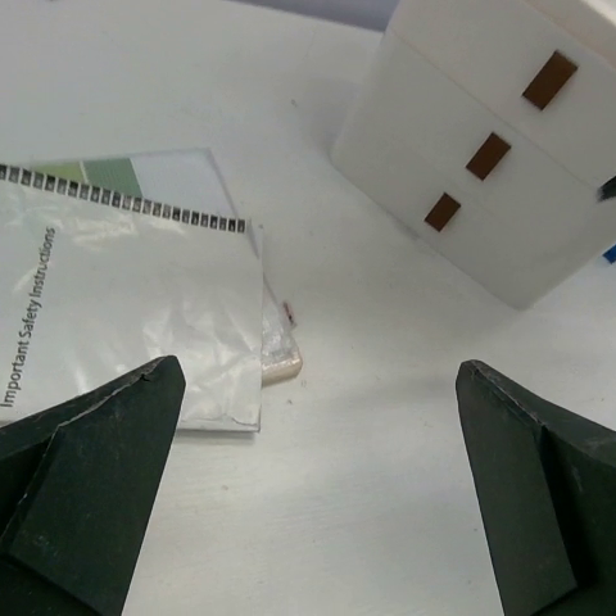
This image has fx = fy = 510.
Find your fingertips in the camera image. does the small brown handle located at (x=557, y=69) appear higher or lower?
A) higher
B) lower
A
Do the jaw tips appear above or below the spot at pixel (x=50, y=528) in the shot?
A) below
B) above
B
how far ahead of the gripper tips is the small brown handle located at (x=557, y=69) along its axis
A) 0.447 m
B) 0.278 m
B
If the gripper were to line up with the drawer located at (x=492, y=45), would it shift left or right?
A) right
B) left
A
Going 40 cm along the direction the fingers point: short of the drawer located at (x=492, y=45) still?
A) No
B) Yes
A
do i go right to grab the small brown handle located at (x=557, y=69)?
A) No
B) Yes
B
